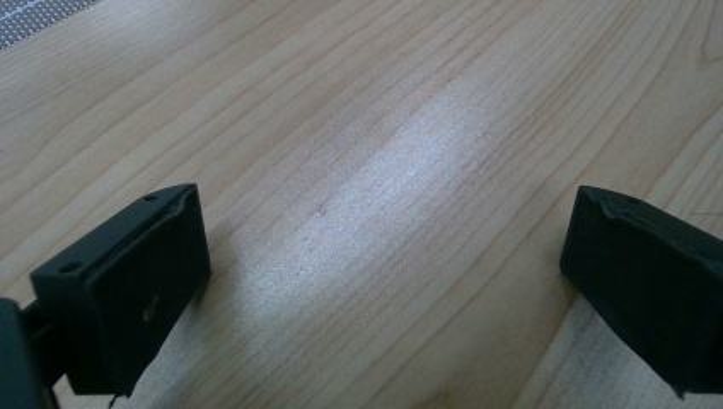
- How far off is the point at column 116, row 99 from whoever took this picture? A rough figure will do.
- approximately 12cm
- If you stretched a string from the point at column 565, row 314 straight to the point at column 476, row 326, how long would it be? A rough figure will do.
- approximately 2cm
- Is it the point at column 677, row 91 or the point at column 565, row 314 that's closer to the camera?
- the point at column 565, row 314
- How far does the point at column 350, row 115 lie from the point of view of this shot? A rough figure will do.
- approximately 12cm
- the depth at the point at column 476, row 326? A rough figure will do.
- approximately 9cm
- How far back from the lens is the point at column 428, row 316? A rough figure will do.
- approximately 9cm
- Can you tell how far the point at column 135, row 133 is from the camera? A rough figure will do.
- approximately 11cm
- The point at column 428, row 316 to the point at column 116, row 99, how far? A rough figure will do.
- approximately 12cm
